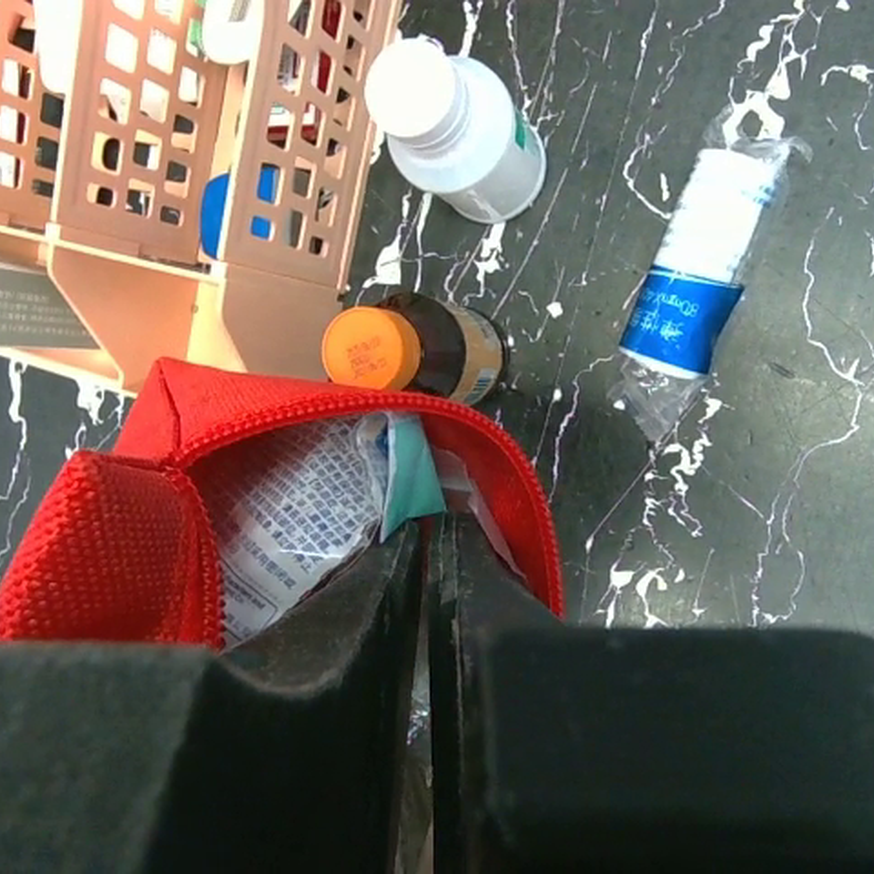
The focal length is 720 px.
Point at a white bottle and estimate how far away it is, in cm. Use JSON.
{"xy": [461, 144], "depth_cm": 23.4}
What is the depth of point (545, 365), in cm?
30.9
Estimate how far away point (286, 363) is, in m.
0.307
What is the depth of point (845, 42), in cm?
26.2
